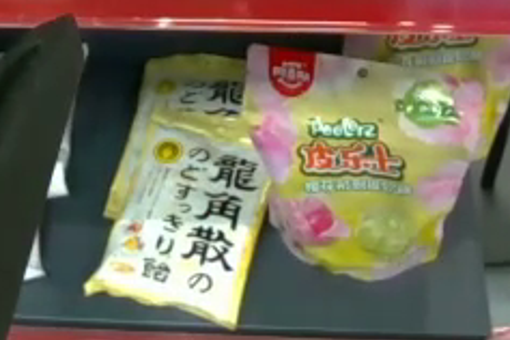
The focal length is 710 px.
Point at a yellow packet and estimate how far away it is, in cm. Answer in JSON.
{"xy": [183, 235], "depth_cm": 59.7}
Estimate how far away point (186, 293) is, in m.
0.573
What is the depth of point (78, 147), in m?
0.685
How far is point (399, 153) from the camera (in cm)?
50.2
